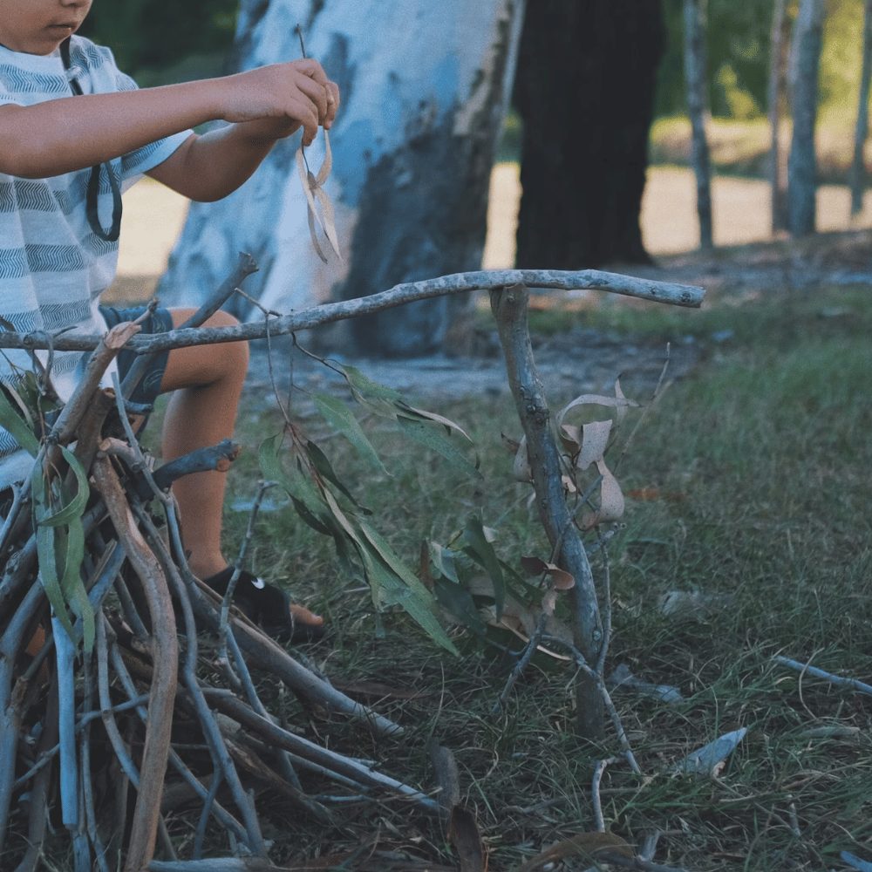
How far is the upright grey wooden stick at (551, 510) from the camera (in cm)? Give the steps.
Endpoints: (508, 288), (602, 732)
Actual size ≈ 36.4 cm
Size in the image = √((602 − 508)² + (732 − 288)²) = 454 px
Focal length ≈ 2660 px
Distance = focal length × actual size ÷ size in the image = 2660 × 36.4 ÷ 454 = 213.3 cm
